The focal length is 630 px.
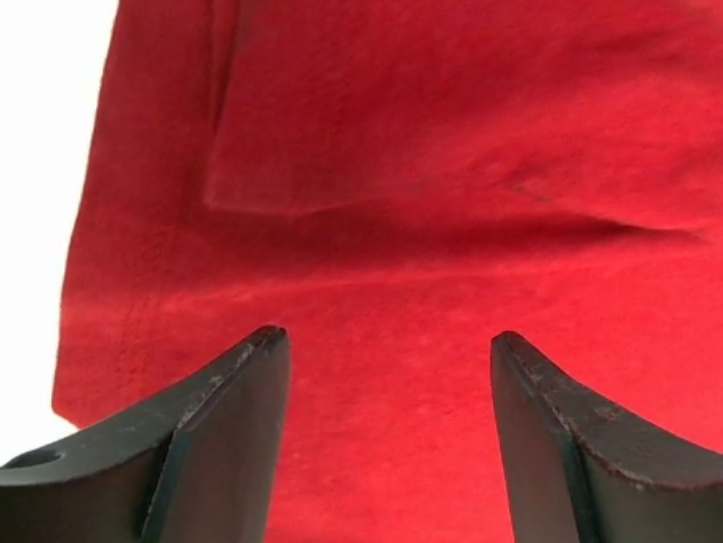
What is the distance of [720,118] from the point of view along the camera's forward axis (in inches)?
6.45

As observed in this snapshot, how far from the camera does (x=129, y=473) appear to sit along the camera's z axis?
7.0 cm

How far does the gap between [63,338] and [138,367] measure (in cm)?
2.3

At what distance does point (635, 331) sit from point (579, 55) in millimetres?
115

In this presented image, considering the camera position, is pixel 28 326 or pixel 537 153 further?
pixel 28 326

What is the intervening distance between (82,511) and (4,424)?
17.0 centimetres

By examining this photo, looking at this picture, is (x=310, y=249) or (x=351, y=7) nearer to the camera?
(x=351, y=7)

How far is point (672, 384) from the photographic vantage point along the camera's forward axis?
0.24 metres

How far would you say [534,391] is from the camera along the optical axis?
9.9 cm

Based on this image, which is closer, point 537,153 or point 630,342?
point 537,153

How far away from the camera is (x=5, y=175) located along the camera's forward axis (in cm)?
15.3

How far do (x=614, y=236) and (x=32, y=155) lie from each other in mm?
156

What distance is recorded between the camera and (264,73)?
137 mm

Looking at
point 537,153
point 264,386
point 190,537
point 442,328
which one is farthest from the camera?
point 442,328

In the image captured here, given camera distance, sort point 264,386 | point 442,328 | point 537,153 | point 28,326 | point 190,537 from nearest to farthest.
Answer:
point 190,537 → point 264,386 → point 537,153 → point 28,326 → point 442,328

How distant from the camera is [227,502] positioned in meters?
0.10

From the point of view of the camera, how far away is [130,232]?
0.16 metres

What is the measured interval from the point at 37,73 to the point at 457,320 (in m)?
0.13

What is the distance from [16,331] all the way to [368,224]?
103mm

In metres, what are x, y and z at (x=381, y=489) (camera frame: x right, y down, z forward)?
(0.009, 0.089, 0.257)

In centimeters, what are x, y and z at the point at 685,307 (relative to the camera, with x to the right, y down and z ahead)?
(11.6, 1.3, 21.6)

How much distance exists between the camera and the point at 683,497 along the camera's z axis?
0.04 m

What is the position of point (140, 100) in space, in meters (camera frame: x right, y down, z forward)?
(-0.049, -0.038, 0.143)
